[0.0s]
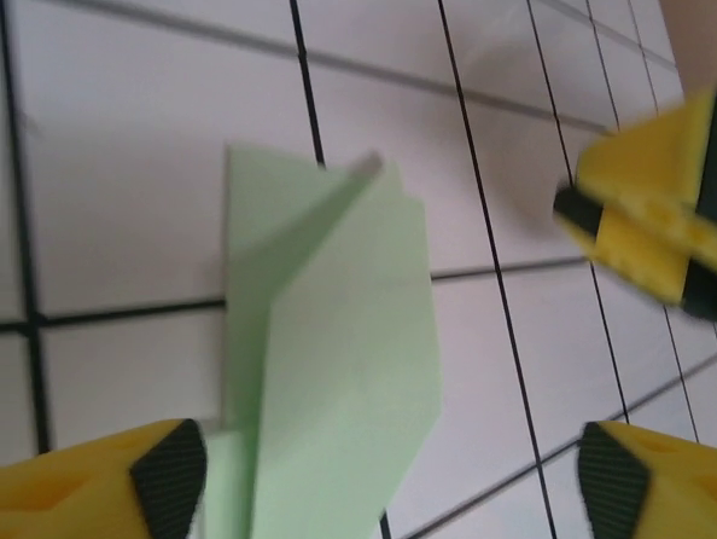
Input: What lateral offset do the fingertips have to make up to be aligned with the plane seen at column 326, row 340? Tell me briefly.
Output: Just about 0.023 metres left.
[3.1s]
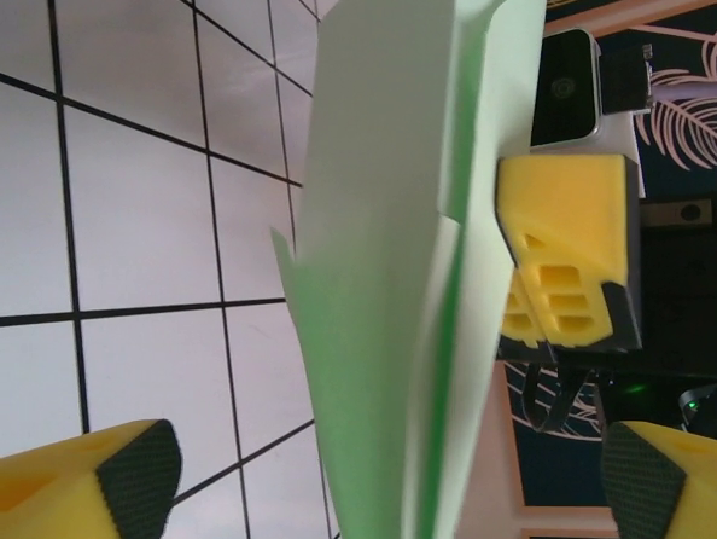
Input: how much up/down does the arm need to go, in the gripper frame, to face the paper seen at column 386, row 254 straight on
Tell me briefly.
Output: Approximately 0.031 metres up.
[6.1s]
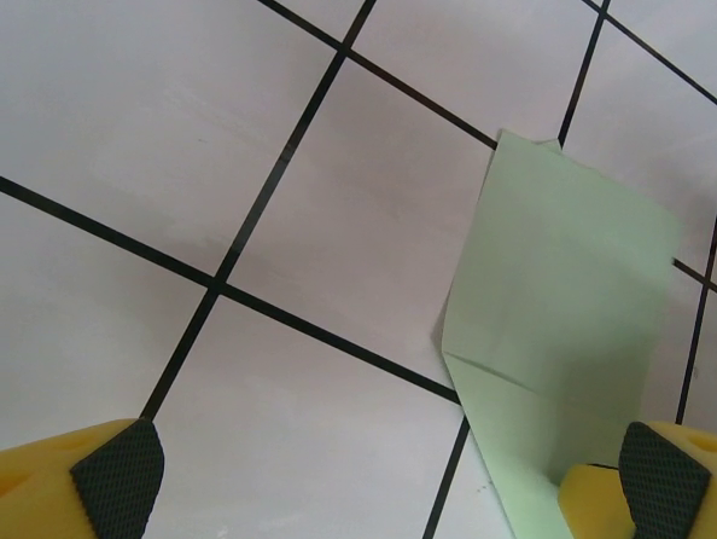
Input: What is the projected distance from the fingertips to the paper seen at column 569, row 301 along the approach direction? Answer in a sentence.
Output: I'd say 0.103 metres.
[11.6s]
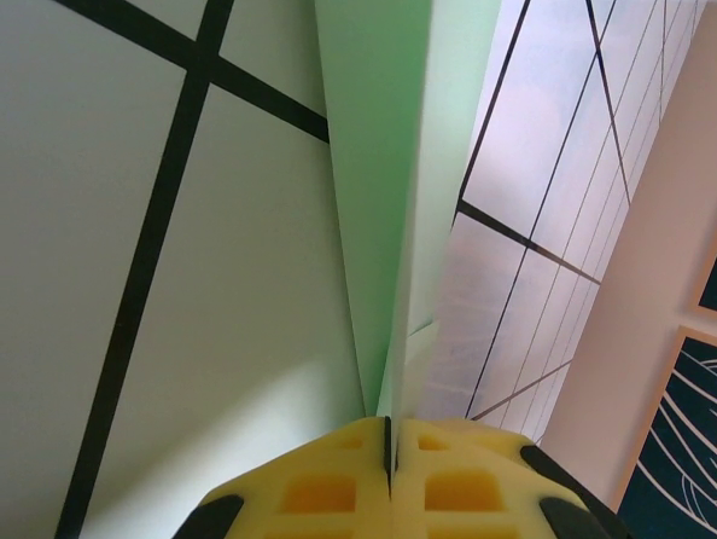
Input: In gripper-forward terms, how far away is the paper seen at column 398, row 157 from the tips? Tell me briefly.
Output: Approximately 0.032 metres.
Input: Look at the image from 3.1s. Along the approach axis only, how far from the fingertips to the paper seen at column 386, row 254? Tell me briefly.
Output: 0.021 metres.
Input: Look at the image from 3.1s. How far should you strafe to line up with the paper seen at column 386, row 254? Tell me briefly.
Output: Probably 0.001 metres left.
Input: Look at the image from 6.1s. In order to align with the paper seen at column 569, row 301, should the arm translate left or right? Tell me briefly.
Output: The paper seen at column 569, row 301? right.
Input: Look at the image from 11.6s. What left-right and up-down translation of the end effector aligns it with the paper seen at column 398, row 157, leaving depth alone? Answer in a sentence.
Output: Move 0.002 metres right and 0.048 metres up to align with the paper seen at column 398, row 157.
